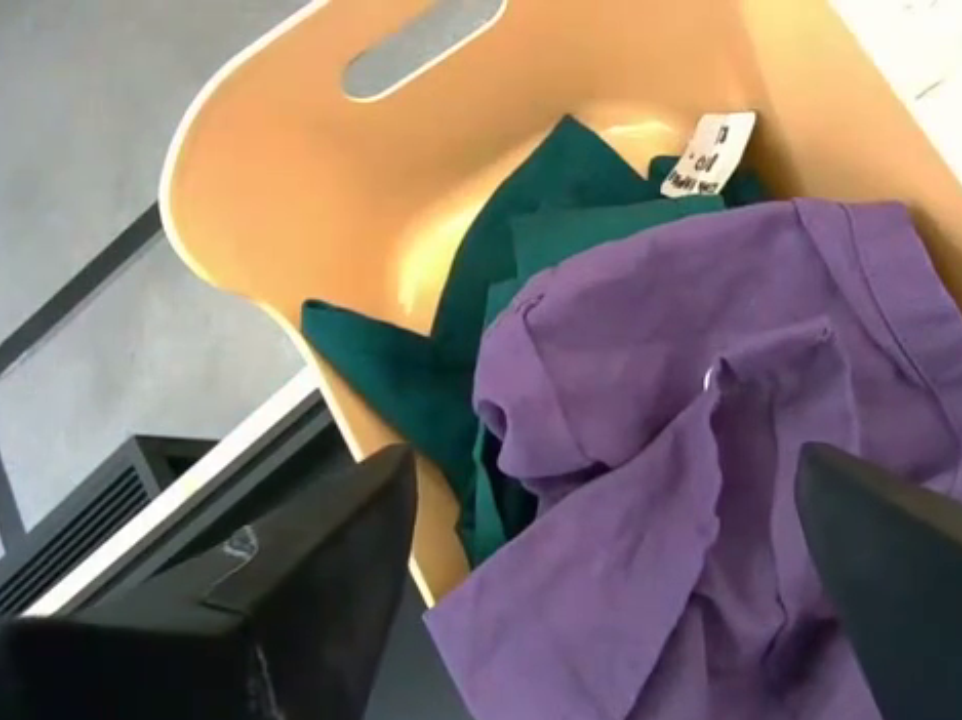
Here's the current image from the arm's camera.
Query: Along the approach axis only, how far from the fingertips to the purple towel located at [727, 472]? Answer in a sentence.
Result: I'd say 0.055 meters.
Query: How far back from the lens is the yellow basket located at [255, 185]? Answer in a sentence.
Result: That's 0.215 meters.
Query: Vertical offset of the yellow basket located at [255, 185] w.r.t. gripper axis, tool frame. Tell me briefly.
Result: Looks like 0.036 meters up.
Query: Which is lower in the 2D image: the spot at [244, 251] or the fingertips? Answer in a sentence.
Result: In the 2D image, the fingertips appear lower than the spot at [244, 251].
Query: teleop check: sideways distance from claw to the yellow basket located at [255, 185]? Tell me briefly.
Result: Just about 0.110 meters to the left.
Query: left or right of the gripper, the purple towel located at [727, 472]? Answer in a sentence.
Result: For the purple towel located at [727, 472], it's right.
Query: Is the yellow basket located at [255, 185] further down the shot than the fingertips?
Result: No.
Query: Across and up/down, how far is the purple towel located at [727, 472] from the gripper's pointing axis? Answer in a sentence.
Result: You'd move 0.032 meters to the right and 0.029 meters down.
